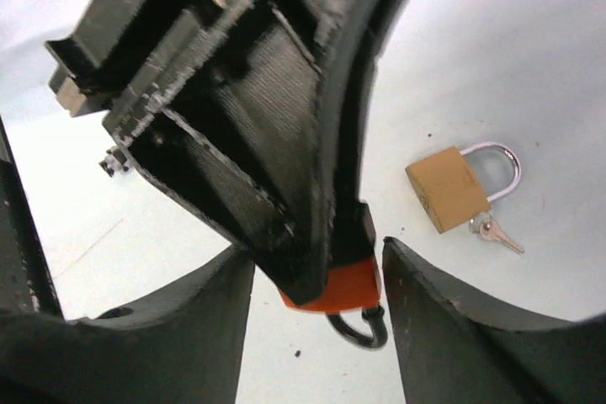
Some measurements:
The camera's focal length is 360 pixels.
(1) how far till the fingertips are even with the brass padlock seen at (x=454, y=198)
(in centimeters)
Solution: 12.2 centimeters.
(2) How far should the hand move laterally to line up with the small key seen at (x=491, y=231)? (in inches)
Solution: Right 6.1 inches.
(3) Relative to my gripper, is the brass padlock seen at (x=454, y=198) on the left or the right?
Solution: Right.
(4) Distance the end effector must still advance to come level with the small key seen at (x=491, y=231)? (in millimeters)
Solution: 103 millimeters.
